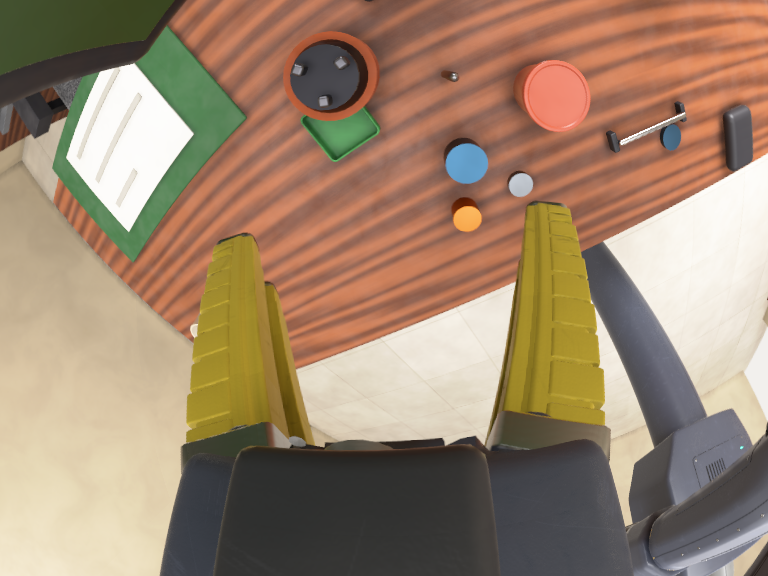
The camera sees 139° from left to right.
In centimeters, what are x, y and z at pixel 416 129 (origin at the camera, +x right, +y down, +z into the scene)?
(4.6, -22.6, 41.0)

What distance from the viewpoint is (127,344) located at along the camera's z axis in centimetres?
162.6

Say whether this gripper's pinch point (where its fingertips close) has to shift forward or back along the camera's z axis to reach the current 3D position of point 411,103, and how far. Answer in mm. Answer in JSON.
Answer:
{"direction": "forward", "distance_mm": 240}

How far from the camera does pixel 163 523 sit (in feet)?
4.111

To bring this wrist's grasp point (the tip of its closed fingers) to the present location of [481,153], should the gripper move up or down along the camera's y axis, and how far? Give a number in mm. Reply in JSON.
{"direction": "up", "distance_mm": 167}

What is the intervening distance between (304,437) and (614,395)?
3.177 m

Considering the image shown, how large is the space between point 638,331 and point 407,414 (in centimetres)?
214.8

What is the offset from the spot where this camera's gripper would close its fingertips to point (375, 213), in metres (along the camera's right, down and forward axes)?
(-0.017, -0.105, 0.360)

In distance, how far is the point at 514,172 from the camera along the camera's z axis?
0.434 metres

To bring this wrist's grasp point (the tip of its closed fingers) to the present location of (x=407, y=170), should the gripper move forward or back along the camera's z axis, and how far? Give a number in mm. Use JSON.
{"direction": "forward", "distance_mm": 307}

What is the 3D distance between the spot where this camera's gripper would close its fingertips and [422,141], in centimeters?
34.2

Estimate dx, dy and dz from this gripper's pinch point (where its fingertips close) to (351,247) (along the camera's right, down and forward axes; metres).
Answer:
(-0.061, -0.055, 0.407)

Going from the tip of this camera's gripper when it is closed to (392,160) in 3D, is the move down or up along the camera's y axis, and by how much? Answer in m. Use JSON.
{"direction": "up", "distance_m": 0.173}

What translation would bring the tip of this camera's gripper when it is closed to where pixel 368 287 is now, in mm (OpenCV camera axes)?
(-33, 16, 465)

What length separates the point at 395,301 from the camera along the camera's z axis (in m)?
0.629

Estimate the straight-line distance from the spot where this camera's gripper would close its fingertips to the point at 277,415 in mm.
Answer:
94

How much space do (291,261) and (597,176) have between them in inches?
22.46

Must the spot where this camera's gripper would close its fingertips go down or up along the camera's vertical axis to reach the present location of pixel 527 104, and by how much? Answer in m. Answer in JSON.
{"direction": "up", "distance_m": 0.204}

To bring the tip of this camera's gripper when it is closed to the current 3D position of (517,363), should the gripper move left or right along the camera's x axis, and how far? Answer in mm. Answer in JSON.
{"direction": "right", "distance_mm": 28}

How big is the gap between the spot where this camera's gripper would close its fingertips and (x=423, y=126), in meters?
0.341
